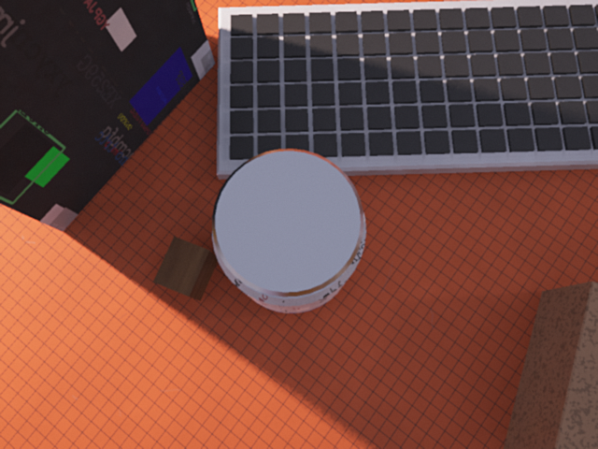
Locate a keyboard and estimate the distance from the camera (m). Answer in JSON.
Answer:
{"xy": [412, 85], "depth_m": 0.340}

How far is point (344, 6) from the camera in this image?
1.177 ft

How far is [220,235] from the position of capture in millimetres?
237

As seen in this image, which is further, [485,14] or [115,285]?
[485,14]

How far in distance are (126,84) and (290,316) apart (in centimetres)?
17.7

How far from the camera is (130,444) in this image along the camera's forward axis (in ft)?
0.998

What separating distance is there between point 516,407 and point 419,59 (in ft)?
0.785

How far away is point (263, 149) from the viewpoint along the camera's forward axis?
33.0 cm

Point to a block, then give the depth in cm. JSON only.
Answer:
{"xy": [186, 268], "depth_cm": 29.5}

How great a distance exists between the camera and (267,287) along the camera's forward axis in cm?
23.1

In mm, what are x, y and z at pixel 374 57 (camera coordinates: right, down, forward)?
(53, -118, 345)

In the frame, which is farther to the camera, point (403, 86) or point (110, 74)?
point (403, 86)

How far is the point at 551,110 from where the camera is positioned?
335mm

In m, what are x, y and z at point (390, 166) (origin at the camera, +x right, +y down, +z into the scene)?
(0.062, -0.040, 0.330)

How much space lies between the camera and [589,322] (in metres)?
0.261

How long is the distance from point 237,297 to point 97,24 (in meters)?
0.179

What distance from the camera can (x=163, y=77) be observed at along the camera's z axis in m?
0.319

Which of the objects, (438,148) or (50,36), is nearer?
(50,36)

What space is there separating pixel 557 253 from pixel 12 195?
0.340 meters
